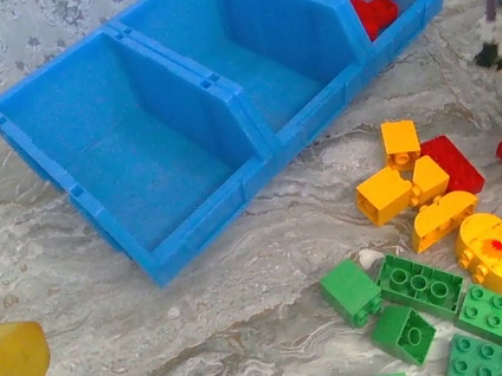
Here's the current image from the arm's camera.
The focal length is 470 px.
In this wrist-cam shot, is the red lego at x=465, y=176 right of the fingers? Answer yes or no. yes
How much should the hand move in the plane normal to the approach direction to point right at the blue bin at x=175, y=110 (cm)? Left: 10.6 cm and down: 8.3 cm.
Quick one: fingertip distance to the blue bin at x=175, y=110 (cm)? About 42.6 cm.
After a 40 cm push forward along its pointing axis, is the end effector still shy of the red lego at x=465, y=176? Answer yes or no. no
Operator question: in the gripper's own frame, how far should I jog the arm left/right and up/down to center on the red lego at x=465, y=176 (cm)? Right: 17.3 cm and down: 11.5 cm.
